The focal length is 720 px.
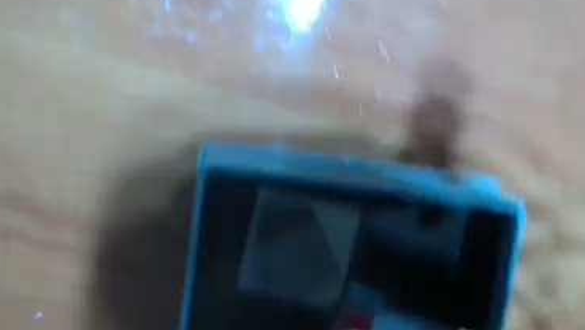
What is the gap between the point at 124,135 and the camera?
333 mm

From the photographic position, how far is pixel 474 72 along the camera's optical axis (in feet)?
1.114

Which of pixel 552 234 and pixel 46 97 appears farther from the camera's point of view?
pixel 552 234

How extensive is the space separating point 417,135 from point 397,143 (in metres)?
0.010

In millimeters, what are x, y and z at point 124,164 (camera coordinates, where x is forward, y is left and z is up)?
(335, 79, 0)

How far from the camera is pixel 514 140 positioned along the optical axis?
345mm

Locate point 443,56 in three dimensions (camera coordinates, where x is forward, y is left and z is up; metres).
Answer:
(0.338, -0.070, 0.051)

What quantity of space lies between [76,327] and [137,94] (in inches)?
4.55

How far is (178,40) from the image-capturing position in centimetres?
33.0

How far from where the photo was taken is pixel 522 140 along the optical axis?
34.5 cm

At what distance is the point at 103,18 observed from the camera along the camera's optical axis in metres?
0.327

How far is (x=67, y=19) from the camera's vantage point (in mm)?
326

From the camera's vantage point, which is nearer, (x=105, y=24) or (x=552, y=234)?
(x=105, y=24)

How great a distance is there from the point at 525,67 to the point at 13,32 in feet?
0.774

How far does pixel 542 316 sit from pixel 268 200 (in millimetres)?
152

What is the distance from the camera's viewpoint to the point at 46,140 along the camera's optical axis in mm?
331

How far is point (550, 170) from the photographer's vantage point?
347 mm

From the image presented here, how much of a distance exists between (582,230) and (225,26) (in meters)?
0.198

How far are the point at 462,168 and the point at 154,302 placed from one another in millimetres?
161

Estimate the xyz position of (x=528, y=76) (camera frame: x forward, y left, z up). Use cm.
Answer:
(34.1, -11.1, 4.1)
